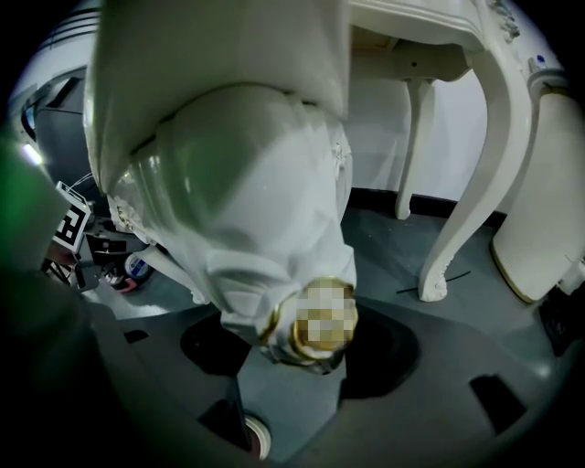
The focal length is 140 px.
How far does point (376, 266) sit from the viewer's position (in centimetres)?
41.5

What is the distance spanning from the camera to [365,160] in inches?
20.03

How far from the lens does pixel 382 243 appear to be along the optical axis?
0.477 m

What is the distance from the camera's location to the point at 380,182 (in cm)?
54.7

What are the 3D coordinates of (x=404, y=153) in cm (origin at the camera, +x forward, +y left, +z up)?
(42.7, -44.1, 31.2)

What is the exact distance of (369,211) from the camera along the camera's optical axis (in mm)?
611

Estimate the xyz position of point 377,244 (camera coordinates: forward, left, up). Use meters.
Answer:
(0.478, -0.311, -0.054)

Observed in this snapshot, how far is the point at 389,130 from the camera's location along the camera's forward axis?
394 millimetres

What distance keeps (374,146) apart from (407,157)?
137mm

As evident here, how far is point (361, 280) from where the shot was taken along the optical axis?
0.394 meters

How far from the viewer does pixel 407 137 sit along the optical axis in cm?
38.4

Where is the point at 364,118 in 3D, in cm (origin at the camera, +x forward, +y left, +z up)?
(40.0, -25.9, 42.0)

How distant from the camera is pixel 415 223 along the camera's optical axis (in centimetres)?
51.9
